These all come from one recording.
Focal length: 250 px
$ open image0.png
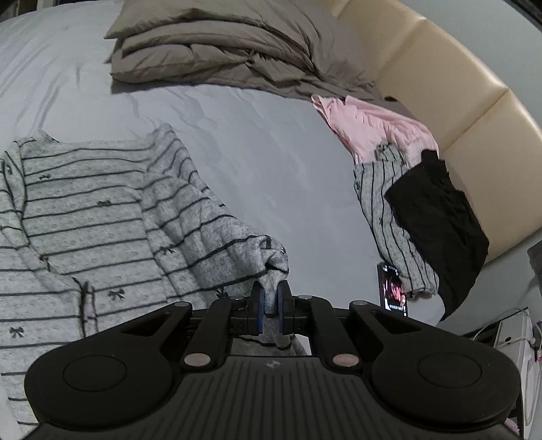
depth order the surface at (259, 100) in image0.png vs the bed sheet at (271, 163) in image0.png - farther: The surface at (259, 100) in image0.png.
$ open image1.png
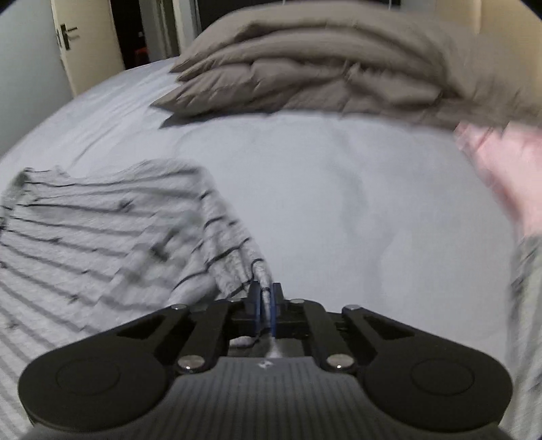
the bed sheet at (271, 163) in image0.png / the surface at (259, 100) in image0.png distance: 222mm.
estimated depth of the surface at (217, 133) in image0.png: 429mm.
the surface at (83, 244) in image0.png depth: 223mm.
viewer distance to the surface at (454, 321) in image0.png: 820mm.
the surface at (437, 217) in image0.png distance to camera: 504mm.
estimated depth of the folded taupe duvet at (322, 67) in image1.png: 367mm.
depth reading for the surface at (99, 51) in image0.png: 402mm.
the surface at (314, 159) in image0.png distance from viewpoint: 523mm.
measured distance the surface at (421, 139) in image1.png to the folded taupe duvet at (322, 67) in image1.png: 205mm.
